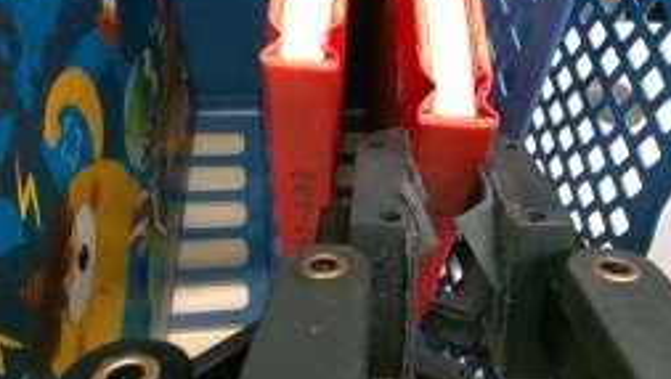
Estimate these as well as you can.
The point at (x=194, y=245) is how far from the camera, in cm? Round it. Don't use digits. Thirty-three centimetres.
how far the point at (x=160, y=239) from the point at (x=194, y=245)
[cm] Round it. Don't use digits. Five centimetres.
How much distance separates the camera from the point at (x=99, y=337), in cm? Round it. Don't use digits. Twenty centimetres.
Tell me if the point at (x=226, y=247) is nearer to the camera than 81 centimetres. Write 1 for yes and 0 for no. 1
